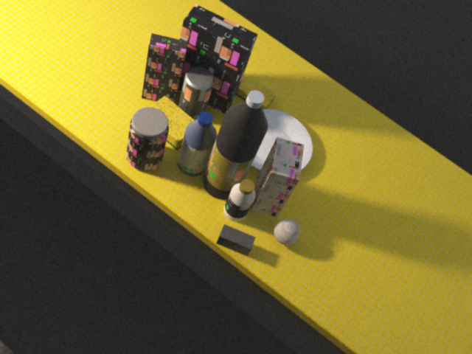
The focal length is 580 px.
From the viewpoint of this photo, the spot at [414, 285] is 129 cm away.
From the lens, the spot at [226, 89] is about 135 cm away.
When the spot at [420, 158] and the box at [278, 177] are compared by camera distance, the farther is the spot at [420, 158].
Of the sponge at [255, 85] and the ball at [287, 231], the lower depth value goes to the ball.
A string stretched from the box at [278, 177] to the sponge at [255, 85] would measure 37 cm.
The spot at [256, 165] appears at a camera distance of 134 cm.
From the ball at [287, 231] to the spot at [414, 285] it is 32 cm.
